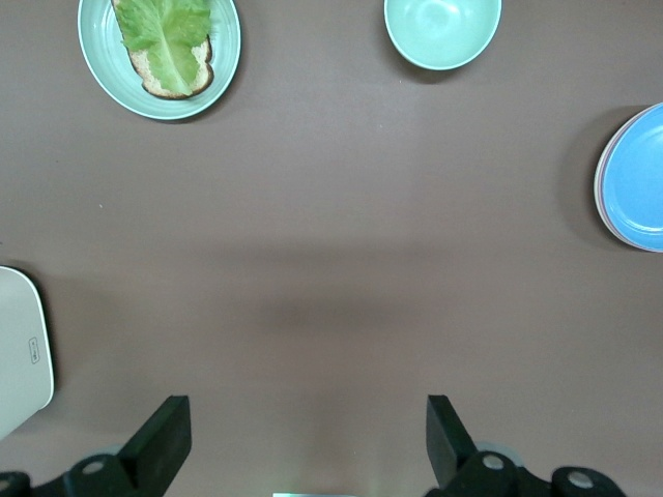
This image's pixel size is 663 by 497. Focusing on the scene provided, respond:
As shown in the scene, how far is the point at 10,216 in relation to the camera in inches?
22.18

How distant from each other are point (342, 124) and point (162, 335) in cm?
40.7

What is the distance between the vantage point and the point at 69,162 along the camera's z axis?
1.792 ft

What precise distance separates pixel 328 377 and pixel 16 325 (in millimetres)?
434

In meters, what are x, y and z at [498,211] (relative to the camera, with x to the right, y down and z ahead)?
(0.229, -0.058, 0.559)

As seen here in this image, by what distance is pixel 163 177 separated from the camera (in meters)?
0.55

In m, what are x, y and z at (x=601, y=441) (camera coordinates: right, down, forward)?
(0.428, 0.303, 0.638)

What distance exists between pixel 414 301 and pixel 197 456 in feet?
1.42

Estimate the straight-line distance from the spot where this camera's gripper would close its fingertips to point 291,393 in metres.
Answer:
0.49

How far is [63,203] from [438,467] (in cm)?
61.2

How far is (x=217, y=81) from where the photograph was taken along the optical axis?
51.5 cm

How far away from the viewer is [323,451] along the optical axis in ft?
2.12

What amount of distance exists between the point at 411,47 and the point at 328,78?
0.11 metres

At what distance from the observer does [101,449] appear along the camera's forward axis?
0.65 metres

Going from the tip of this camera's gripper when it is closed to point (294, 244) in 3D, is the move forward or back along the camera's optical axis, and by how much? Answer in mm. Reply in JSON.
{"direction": "forward", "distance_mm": 405}

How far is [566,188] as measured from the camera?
552mm

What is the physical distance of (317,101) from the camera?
1.733 ft

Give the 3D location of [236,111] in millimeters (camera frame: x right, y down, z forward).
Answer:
(-130, -188, 531)

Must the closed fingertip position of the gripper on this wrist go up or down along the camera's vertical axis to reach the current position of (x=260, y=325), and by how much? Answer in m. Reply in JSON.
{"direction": "down", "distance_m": 0.046}

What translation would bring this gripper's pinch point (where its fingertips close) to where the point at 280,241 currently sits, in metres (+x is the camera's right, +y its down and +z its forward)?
(-0.067, -0.078, 0.404)

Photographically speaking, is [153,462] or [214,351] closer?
[153,462]

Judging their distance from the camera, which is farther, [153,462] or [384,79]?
[384,79]

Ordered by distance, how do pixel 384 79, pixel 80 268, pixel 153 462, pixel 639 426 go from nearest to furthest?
pixel 153 462 → pixel 384 79 → pixel 80 268 → pixel 639 426

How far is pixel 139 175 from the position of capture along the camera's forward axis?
550 mm

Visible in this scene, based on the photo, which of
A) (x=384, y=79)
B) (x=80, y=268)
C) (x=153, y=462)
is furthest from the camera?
(x=80, y=268)

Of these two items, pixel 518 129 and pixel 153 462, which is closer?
pixel 153 462

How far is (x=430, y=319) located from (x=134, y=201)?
45.6cm
